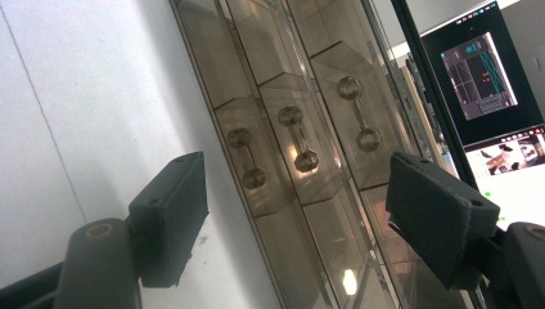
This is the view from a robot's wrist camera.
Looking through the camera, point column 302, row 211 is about 15.5 cm away.
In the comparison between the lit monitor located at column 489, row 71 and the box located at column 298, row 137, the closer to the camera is the box.
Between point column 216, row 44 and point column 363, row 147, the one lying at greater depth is point column 216, row 44.
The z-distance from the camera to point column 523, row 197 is 130.9 cm.
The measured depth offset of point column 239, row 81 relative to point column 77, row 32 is 4.0 cm.
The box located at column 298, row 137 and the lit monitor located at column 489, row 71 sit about 158.0 cm from each other.
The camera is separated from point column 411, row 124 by 12.2 cm.
